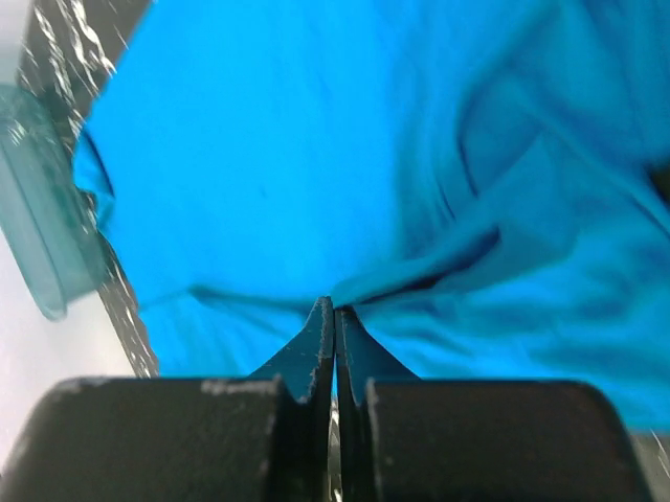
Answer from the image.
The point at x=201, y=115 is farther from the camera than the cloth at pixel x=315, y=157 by 7 centimetres.
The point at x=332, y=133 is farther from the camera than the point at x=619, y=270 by 8 centimetres.
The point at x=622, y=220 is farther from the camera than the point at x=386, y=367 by 8 centimetres.
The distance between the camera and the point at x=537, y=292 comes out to 19 centimetres.
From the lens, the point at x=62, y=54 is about 48 centimetres away.
